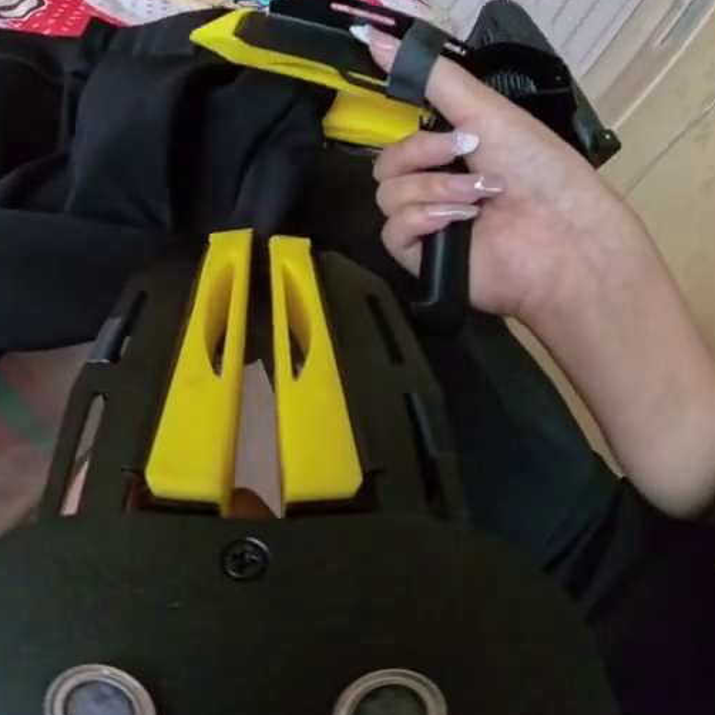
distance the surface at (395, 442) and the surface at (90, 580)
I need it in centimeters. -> 5.6 centimeters
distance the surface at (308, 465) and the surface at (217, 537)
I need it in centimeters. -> 2.2 centimeters
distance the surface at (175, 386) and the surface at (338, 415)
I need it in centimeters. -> 3.2 centimeters
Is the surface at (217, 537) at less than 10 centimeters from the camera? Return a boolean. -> true
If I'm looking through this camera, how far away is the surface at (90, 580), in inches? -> 1.8 inches
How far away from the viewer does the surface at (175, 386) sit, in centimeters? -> 7.4 centimeters
